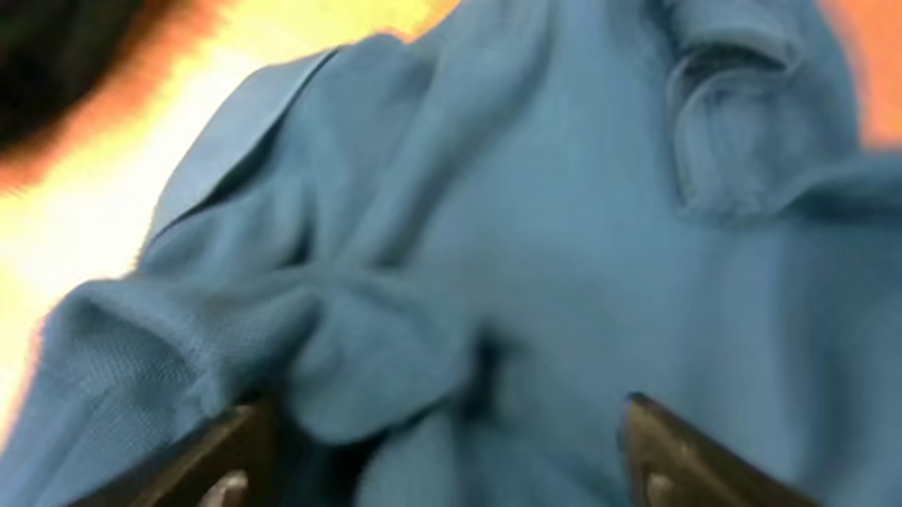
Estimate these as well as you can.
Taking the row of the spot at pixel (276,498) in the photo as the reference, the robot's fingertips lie above it.
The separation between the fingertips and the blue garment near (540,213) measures 111 mm.
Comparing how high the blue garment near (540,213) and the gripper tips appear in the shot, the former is higher.
